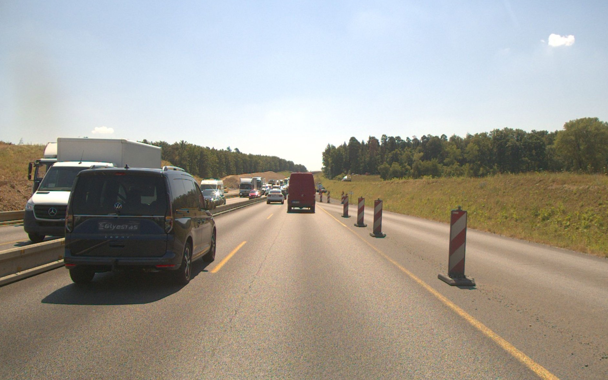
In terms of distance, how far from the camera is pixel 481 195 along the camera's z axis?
3549cm

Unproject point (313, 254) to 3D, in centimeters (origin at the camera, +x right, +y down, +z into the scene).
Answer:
(23, 145, 1242)

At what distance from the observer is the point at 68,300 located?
23.1ft

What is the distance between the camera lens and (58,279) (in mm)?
7436

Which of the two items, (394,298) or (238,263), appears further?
(238,263)

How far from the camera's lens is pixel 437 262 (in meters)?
11.2

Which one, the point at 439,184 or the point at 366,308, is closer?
the point at 366,308

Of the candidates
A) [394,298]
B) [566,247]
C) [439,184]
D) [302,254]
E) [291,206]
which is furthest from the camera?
[439,184]

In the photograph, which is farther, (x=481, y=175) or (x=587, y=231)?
(x=481, y=175)

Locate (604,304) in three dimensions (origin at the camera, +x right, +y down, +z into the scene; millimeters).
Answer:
(4165, 1509, 7210)

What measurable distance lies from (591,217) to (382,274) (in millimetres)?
15316

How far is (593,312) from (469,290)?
1784 millimetres

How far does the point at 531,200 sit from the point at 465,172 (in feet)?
57.3

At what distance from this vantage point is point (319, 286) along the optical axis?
821cm

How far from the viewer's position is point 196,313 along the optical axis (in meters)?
6.50

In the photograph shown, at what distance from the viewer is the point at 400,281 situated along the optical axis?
29.0 feet

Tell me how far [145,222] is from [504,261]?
806 centimetres

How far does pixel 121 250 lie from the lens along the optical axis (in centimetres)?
677

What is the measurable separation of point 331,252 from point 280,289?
511 cm

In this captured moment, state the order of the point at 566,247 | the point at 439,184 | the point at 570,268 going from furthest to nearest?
1. the point at 439,184
2. the point at 566,247
3. the point at 570,268

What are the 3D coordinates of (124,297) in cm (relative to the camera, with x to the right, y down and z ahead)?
(-250, 143, 734)

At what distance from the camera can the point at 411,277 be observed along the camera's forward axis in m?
9.28

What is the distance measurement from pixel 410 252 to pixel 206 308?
758 cm
